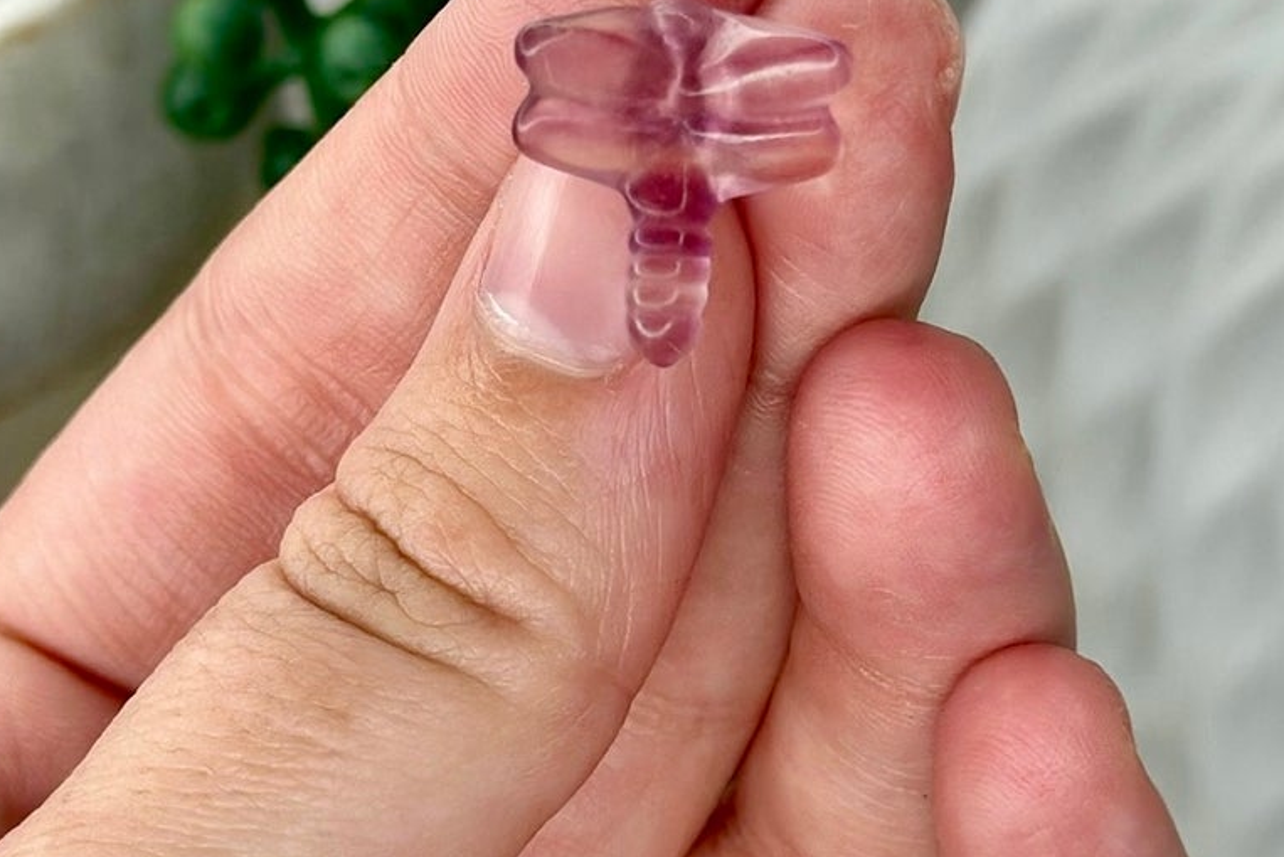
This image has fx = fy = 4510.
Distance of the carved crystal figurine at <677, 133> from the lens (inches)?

9.5 inches

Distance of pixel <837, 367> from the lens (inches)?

10.2 inches

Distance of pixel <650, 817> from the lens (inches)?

11.2 inches

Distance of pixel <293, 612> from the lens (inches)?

9.3 inches

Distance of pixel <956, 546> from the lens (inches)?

10.2 inches

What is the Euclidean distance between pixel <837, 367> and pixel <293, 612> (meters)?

0.038 meters

